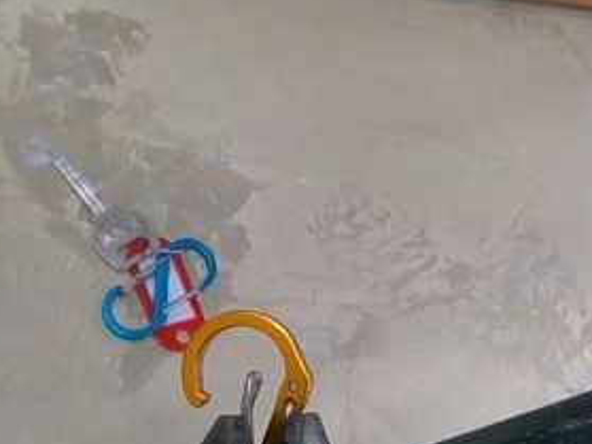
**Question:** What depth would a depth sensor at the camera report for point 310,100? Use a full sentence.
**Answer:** From the lens, point 310,100 is about 420 mm away.

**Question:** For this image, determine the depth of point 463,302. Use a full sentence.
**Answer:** The distance from the camera to point 463,302 is 410 mm.

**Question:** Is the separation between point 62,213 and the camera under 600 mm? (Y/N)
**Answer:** Y

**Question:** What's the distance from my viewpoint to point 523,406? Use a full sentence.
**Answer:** The depth at point 523,406 is 398 mm.

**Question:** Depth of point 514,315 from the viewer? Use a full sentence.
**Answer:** Point 514,315 lies at roughly 426 mm from the camera.

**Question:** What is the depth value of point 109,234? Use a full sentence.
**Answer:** Seen from the camera, point 109,234 lies at a depth of 321 mm.

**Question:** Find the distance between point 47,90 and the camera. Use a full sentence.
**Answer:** From the lens, point 47,90 is about 341 mm away.

